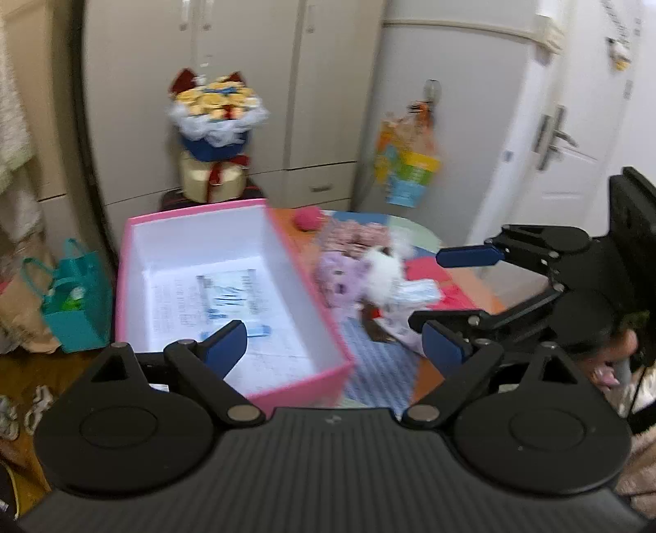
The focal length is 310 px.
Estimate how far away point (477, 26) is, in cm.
63.3
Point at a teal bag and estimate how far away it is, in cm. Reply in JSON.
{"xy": [80, 324], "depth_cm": 66.6}
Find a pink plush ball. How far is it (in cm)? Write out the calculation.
Pixel: (308, 219)
Opposite edges: (292, 218), (322, 218)
Size in pixels = 322 - 292 = 30 px
Actual size ≈ 5.8 cm
Distance = focal length × actual size / size in pixels = 310 × 5.8 / 30 = 59.9 cm
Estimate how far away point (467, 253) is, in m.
0.234
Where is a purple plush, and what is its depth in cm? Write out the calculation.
Pixel: (340, 274)
Opposite edges: (332, 307), (346, 256)
Size in pixels = √((346 - 332)² + (307 - 256)²) = 53 px
Actual size ≈ 7.3 cm
Distance = focal length × actual size / size in pixels = 310 × 7.3 / 53 = 42.7 cm
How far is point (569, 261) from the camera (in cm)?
16.4
